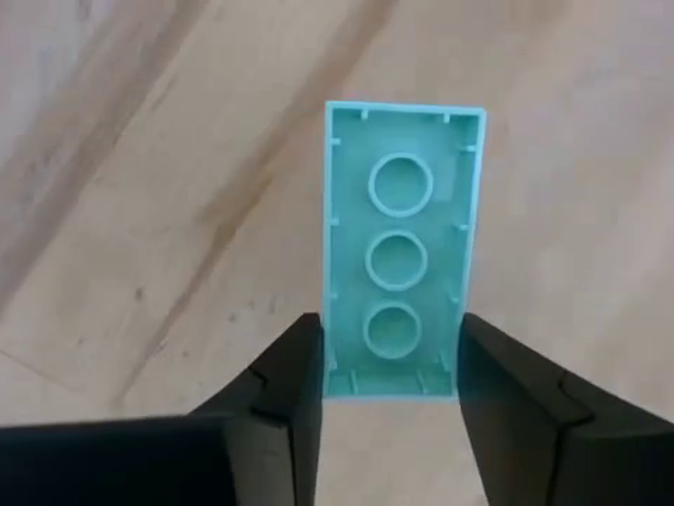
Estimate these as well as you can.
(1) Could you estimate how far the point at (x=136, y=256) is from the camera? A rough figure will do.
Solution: 153 mm.
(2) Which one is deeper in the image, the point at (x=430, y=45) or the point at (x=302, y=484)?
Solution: The point at (x=430, y=45).
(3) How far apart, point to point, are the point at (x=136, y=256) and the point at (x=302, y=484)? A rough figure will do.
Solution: 110 mm.
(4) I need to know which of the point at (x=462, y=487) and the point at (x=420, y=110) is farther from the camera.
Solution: The point at (x=462, y=487).
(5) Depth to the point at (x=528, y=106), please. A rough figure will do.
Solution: 157 mm.
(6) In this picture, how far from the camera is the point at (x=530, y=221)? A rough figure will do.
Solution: 164 mm.
